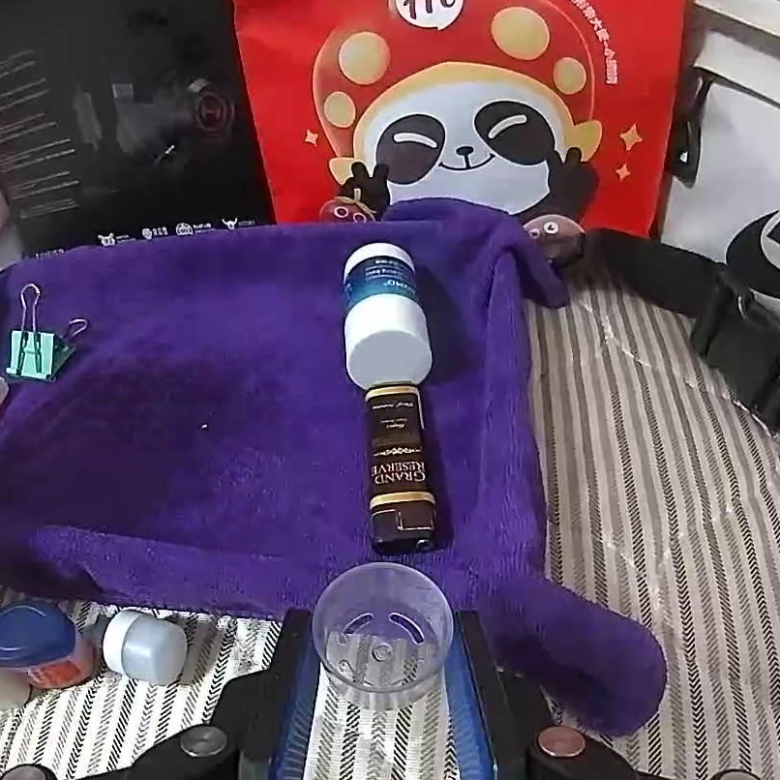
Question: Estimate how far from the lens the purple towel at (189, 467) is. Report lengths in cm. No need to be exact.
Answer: About 24 cm from the camera.

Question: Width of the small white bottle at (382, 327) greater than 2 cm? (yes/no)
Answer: Yes

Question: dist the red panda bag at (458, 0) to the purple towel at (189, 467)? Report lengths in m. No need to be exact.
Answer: ~0.26 m

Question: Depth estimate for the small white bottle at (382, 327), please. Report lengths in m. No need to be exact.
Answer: Its depth is about 0.24 m.

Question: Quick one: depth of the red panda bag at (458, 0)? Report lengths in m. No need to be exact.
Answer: 0.22 m or so.

